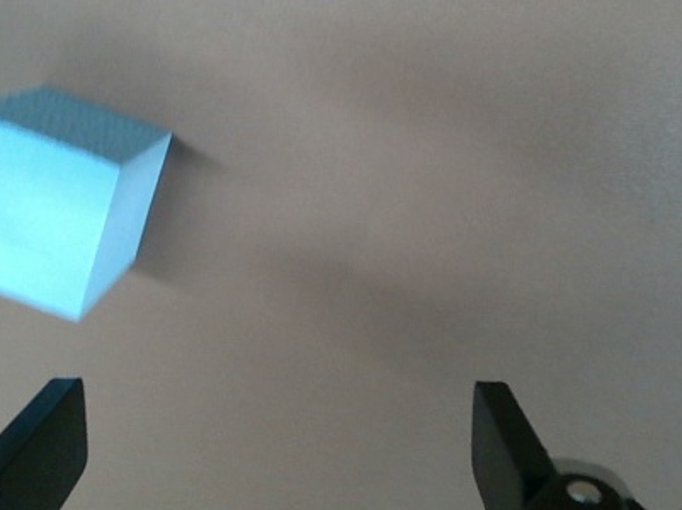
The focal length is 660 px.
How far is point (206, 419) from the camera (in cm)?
30.9
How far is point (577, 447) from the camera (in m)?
0.297
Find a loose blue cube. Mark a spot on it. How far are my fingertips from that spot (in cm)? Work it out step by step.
Where the fingertips would meet: at (278, 419), depth ≈ 16.4 cm
Loose blue cube: at (45, 204), depth ≈ 22.5 cm
Forward = object depth − fingertip depth = 22.5 − 16.4 = 6.1 cm
Right of the fingertips ≈ -8.4 cm
Down from the fingertips ≈ -5.0 cm
Distance = √(forward² + right² + down²) = √(6.1² + (-8.4)² + (-5.0)²) = 11.5 cm
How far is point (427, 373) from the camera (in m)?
0.294
